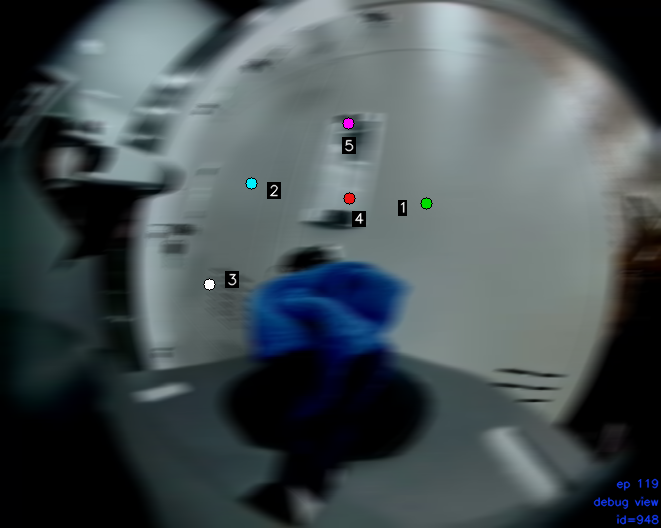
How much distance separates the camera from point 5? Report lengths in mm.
I'd estimate 110 millimetres.
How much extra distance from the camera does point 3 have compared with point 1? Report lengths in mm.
By about 106 millimetres.
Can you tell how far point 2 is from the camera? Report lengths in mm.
That's 159 millimetres.
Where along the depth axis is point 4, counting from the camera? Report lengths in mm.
Approximately 107 millimetres.
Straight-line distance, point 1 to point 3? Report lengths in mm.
Close to 268 millimetres.
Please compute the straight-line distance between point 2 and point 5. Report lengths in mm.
Close to 122 millimetres.
